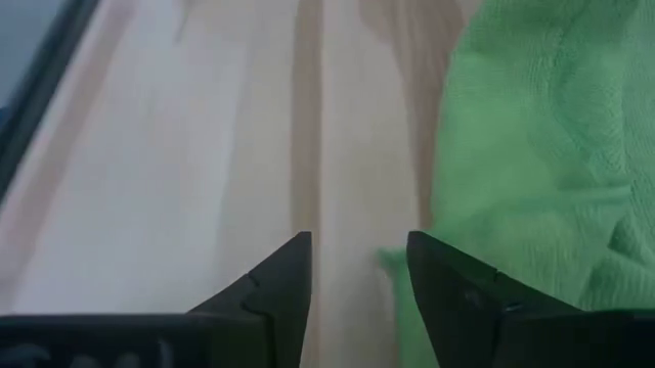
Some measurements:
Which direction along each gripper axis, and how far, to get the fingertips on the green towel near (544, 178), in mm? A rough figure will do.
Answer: 80mm right; 10mm up; 36mm forward
